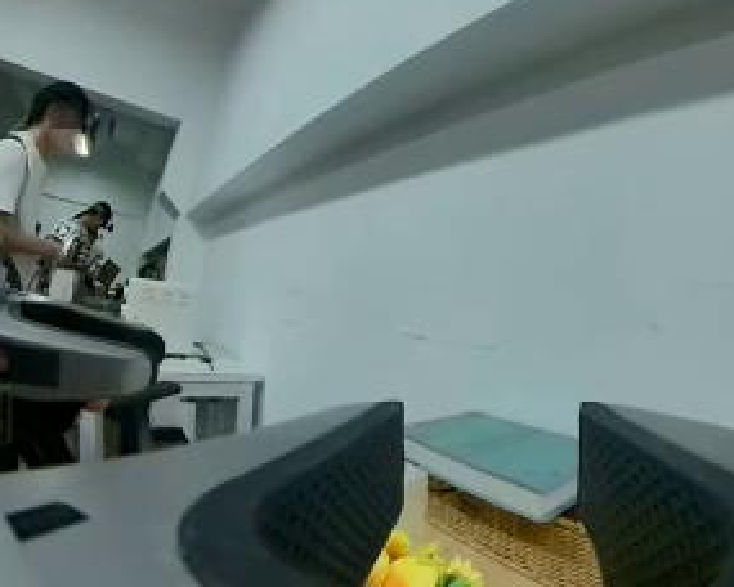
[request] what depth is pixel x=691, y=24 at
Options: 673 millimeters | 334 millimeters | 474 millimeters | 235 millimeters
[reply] 334 millimeters
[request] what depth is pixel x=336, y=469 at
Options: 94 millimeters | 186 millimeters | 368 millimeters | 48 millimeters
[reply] 94 millimeters
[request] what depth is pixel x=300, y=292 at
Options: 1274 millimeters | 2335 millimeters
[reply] 1274 millimeters
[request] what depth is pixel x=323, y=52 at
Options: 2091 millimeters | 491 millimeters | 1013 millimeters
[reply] 1013 millimeters
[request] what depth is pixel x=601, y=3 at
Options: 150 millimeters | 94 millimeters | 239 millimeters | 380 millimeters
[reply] 380 millimeters
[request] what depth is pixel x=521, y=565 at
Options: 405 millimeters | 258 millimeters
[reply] 405 millimeters
